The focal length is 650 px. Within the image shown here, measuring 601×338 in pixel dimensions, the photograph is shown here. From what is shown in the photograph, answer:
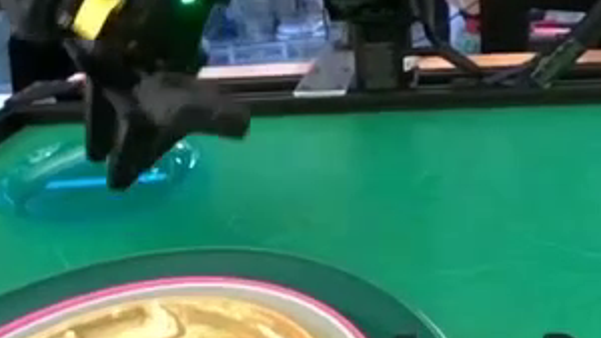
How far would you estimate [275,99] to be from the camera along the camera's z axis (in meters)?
0.654

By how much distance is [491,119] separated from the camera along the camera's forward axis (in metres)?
0.582

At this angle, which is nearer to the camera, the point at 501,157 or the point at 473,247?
the point at 473,247

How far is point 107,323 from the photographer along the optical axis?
306 millimetres

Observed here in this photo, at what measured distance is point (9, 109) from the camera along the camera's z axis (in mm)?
719

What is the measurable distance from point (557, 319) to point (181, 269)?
0.645 feet

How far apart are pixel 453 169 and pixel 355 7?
0.594 feet

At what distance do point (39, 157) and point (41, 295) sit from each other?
0.279 metres

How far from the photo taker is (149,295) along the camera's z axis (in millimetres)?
315

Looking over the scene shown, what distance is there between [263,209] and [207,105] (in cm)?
13.4

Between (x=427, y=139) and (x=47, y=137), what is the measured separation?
0.367 m

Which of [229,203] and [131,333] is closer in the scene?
[131,333]

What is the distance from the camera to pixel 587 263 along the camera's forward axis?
363 millimetres

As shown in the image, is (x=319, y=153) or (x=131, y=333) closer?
(x=131, y=333)

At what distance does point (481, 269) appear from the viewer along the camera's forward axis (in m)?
0.376

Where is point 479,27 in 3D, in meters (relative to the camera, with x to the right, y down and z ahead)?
(0.269, -0.213, 0.970)

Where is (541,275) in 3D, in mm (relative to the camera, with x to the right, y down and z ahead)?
(141, 62, 360)

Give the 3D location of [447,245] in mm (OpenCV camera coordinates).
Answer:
(94, 48, 405)

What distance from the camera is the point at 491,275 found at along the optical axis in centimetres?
36.8

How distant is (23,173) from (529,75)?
1.467 ft

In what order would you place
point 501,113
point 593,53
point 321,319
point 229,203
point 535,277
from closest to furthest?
point 321,319 < point 535,277 < point 229,203 < point 501,113 < point 593,53

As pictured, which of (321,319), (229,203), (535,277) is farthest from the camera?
(229,203)

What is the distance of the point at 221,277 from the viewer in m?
0.323
